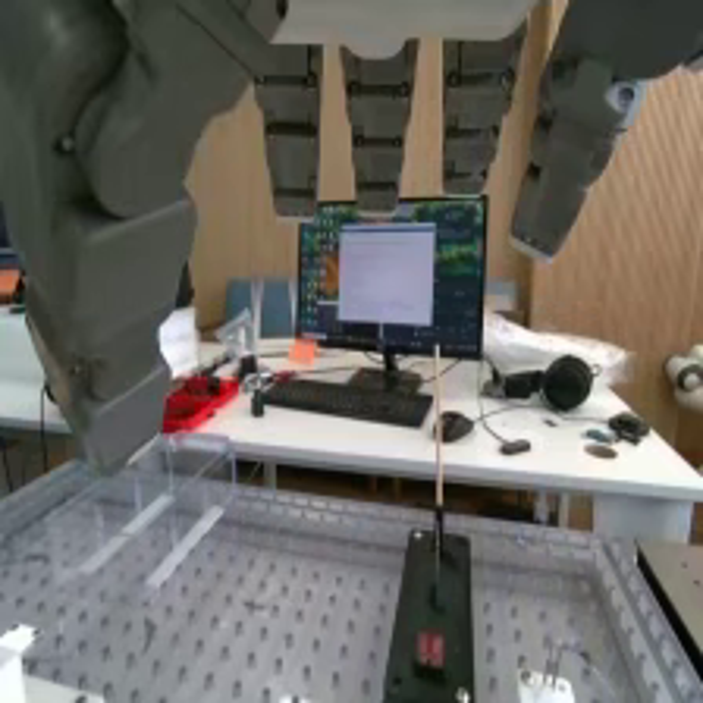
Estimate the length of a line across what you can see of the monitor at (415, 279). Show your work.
True span ~ 52.9 cm
Edge pixels: (299, 279), (484, 279)
Apparent span = 484 - 299 = 185 px
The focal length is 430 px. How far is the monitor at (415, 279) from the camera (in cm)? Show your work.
Depth = focal length * true span / apparent span = 430 * 52.9 / 185 = 123.0 cm
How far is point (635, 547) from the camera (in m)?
0.50
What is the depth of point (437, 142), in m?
2.75
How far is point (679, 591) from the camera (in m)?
0.43
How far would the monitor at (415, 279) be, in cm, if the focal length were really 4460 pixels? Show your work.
Depth = focal length * true span / apparent span = 4460 * 52.9 / 185 = 1275.3 cm
